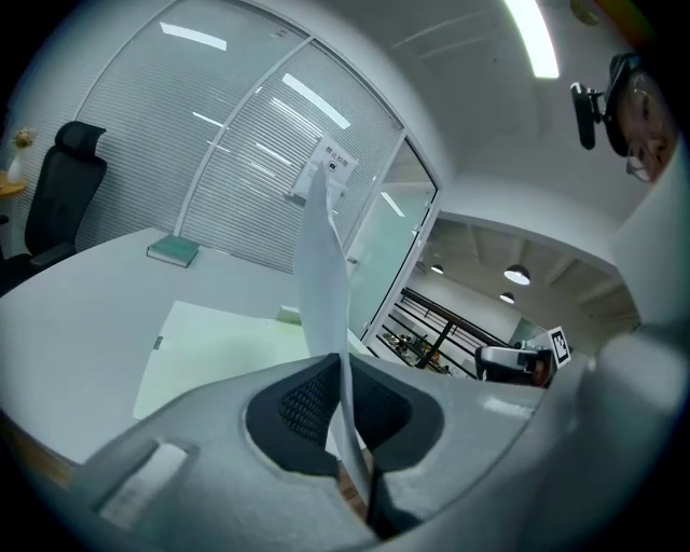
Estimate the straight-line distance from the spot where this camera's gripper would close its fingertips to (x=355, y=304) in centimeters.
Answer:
225.4

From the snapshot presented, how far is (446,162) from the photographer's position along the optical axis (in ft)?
5.396

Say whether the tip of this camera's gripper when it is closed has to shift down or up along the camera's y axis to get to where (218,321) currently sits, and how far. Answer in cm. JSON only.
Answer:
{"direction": "down", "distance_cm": 7.4}

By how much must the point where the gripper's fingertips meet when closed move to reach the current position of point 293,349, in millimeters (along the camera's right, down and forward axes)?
(-139, 159, 313)

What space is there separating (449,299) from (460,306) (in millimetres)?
519

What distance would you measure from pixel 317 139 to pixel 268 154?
0.343 meters

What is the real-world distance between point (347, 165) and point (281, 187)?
1.695ft

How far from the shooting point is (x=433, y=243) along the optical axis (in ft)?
16.131

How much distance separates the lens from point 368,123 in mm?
1029

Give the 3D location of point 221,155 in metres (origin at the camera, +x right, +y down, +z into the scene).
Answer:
(-0.672, -0.670, 0.674)

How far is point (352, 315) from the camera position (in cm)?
231.8

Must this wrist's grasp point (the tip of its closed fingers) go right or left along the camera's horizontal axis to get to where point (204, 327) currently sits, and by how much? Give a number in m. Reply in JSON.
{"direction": "left", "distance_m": 0.343}

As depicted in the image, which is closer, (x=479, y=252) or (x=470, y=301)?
(x=479, y=252)

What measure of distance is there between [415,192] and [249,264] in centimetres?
221.3

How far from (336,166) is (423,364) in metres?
2.149

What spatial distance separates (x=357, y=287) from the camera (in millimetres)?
2374

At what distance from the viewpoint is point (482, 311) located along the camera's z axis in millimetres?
4457

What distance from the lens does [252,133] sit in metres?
0.708

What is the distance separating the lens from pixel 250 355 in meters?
0.329

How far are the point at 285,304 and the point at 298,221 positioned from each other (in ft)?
2.116

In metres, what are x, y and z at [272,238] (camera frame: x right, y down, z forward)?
(-0.454, -0.235, 1.021)

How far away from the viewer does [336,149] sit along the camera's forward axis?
98.8cm

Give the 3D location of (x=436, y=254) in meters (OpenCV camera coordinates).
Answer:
(3.373, -0.683, 5.272)

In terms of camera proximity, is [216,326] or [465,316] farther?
[465,316]

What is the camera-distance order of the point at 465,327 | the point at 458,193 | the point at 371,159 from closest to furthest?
the point at 371,159, the point at 465,327, the point at 458,193

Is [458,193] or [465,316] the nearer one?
[458,193]

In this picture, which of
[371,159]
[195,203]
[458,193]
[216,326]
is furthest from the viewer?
[458,193]
